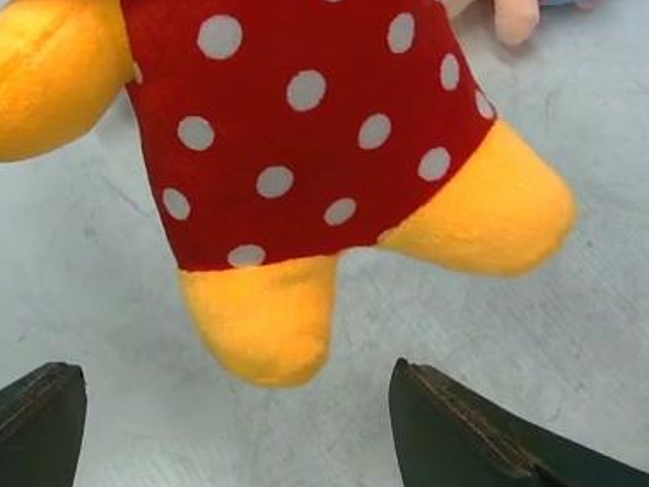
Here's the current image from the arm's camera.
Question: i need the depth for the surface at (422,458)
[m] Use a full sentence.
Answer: In camera coordinates, the surface at (422,458) has a depth of 0.125 m.

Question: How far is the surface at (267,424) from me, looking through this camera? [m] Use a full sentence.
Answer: Looking through the camera, the surface at (267,424) is about 0.364 m away.

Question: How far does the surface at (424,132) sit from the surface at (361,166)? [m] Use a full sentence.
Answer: The Euclidean distance from the surface at (361,166) to the surface at (424,132) measures 0.016 m.

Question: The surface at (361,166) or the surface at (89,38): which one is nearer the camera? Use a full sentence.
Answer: The surface at (361,166) and the surface at (89,38) differ in depth, and the closer of them is the surface at (89,38).

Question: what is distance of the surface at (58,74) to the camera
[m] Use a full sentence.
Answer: From the viewpoint of this photo, the surface at (58,74) is 0.119 m away.

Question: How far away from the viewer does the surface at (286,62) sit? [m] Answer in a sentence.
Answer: The camera's distance to the surface at (286,62) comes out to 0.128 m.

